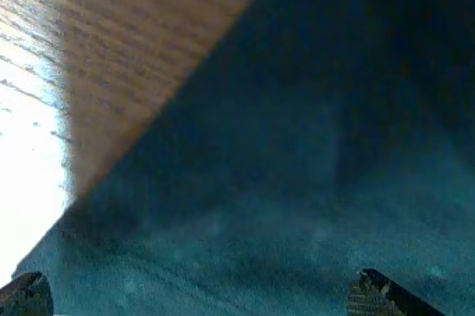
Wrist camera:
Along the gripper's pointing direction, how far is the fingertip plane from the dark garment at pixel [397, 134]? 0.030 m
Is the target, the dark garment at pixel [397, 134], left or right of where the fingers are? right
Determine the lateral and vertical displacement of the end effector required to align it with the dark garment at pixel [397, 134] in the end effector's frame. right 0.050 m, up 0.023 m
